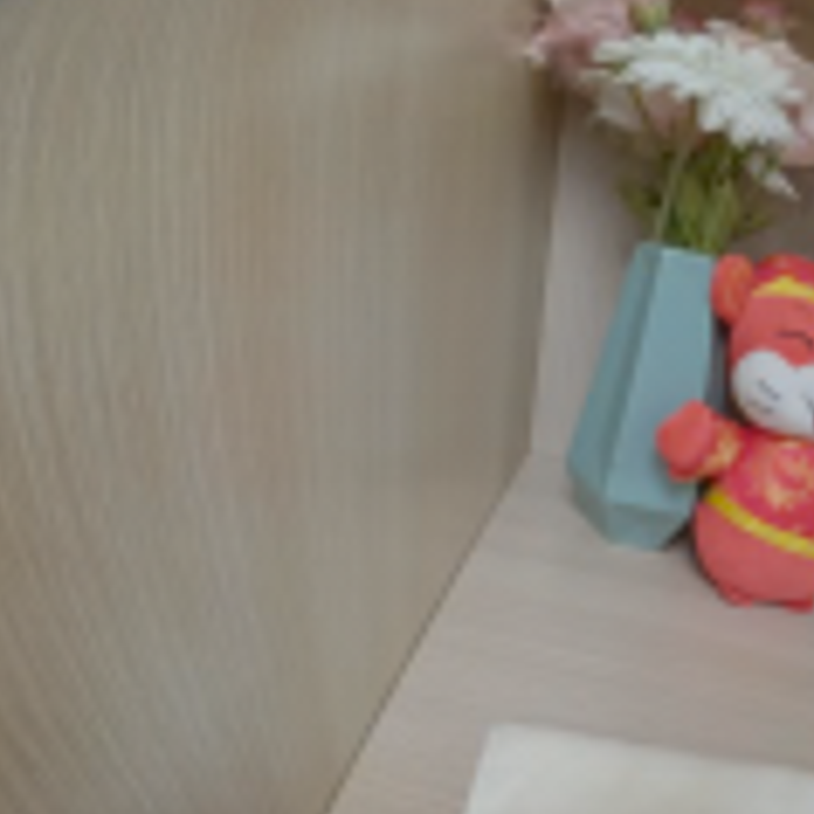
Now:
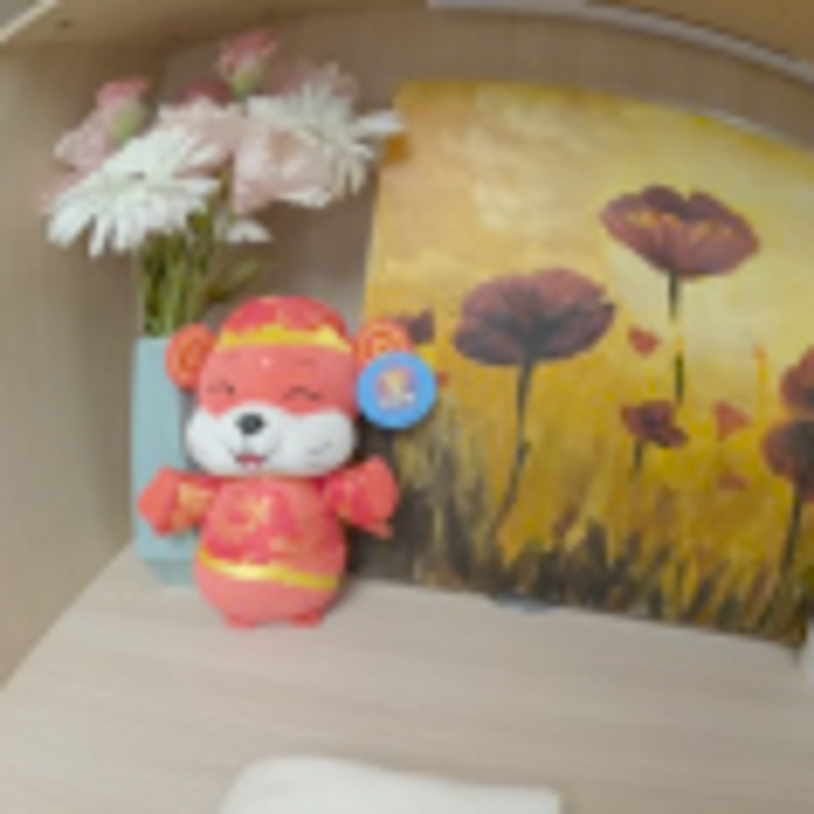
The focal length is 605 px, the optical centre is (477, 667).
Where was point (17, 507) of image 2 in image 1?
[470, 398]
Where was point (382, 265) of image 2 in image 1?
out of view
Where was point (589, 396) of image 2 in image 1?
out of view
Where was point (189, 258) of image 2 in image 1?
[735, 184]
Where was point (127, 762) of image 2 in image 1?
[706, 757]
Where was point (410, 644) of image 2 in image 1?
out of view
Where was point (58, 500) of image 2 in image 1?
[492, 408]
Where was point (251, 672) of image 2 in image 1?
[783, 657]
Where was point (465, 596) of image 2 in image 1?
out of view
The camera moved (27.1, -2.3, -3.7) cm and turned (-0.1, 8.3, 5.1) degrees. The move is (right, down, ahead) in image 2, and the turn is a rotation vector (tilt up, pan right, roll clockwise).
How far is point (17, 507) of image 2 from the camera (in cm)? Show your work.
Same point in image 1: (470, 398)
Lens distortion: too large to triangulate
Depth ≈ 32.5 cm
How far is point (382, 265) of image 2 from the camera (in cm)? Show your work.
Same point in image 1: out of view, so can't triangulate
Depth ≈ 33.4 cm
